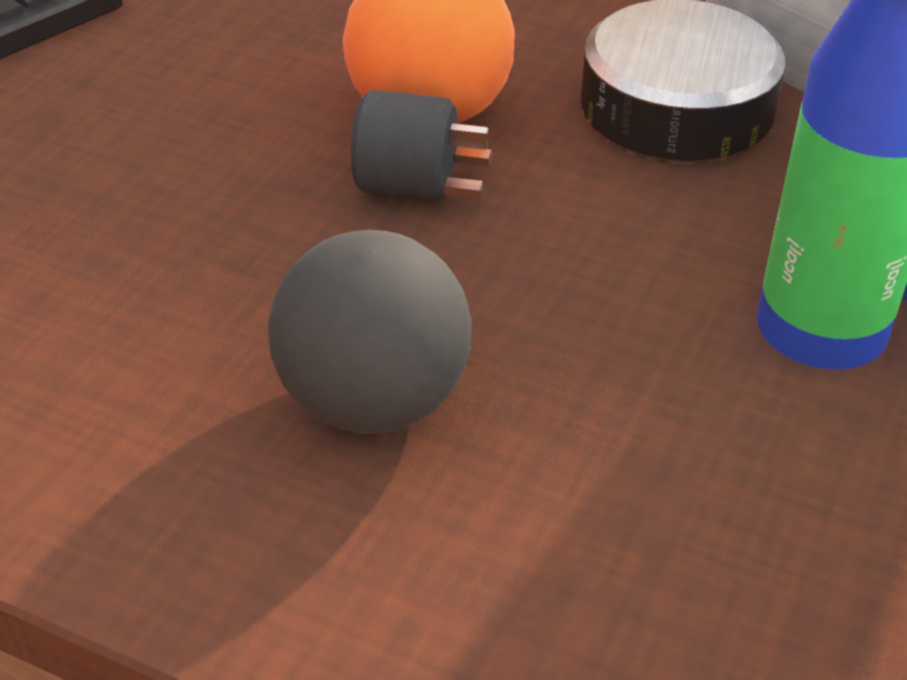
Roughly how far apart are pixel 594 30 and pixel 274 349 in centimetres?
23.9

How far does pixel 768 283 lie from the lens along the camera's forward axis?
0.48m

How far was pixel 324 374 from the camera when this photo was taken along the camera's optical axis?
41.3 centimetres

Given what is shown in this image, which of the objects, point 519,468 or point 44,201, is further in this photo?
point 44,201

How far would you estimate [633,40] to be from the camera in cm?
57.3

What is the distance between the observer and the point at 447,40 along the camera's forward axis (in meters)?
0.54

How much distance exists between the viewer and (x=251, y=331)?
0.49 metres

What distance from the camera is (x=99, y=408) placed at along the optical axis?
0.46 m

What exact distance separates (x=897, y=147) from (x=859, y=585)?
0.441ft

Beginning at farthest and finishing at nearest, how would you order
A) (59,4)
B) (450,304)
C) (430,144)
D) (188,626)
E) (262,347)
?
1. (59,4)
2. (430,144)
3. (262,347)
4. (450,304)
5. (188,626)

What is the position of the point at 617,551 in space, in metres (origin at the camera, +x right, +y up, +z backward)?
(0.051, -0.066, -0.417)

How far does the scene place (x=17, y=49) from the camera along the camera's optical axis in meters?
0.63

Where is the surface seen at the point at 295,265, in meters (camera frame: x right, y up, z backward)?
(-0.051, 0.024, -0.430)

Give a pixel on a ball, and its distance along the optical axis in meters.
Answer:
[369,331], 0.407 meters

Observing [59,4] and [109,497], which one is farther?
[59,4]

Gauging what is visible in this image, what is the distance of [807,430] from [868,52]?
129mm

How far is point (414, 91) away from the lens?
0.55 m

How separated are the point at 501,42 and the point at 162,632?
28.2 centimetres
